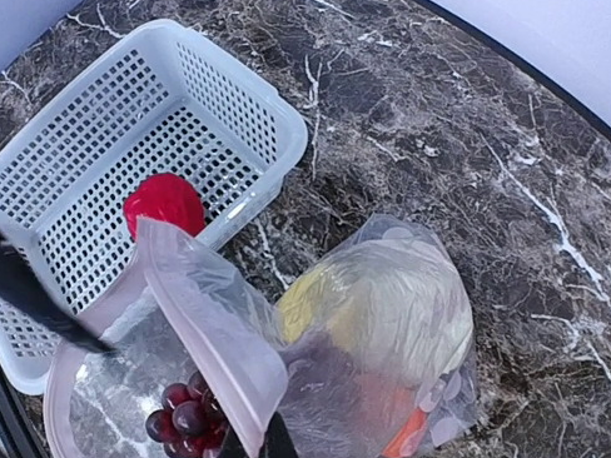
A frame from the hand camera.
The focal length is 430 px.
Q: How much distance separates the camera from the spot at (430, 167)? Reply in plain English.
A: 423 mm or so.
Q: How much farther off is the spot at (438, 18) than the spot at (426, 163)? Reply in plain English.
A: Something like 66 mm.
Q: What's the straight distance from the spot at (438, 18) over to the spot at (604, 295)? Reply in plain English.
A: Somewhere around 381 mm.
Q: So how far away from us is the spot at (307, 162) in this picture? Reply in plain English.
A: Somewhere near 445 mm.
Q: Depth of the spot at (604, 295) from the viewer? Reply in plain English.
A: 352 mm or so.
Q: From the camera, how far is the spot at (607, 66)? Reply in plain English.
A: Roughly 370 mm.
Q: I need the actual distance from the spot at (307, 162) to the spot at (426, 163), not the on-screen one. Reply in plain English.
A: I'd say 124 mm.
